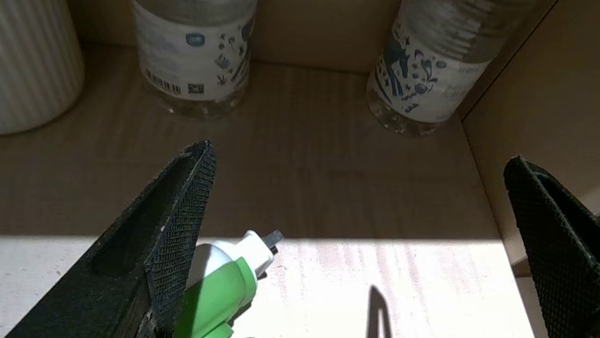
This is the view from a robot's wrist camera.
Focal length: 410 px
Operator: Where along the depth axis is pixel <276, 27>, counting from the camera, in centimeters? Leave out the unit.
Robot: 31
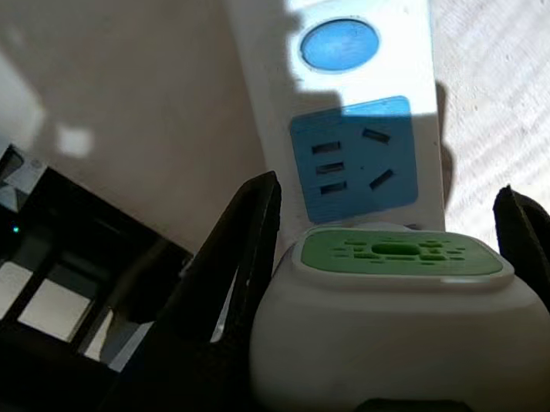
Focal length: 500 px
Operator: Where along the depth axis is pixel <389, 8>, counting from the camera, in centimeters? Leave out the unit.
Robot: 15
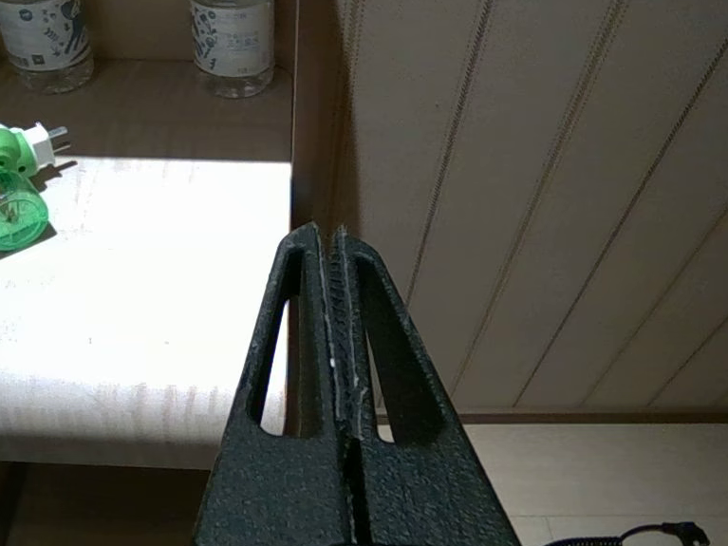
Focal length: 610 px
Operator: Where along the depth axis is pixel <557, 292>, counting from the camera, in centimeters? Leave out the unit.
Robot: 97
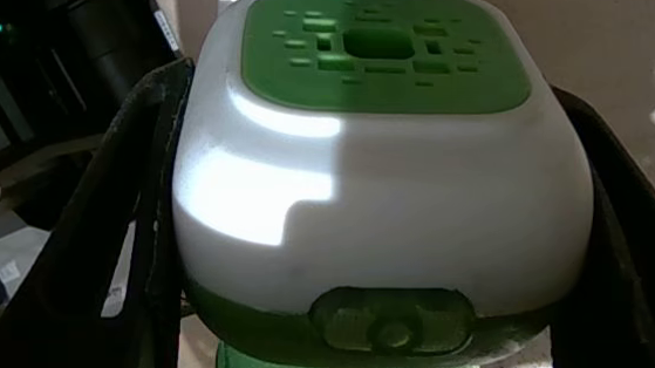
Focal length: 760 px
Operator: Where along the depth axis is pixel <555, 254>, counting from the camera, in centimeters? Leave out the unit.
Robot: 9
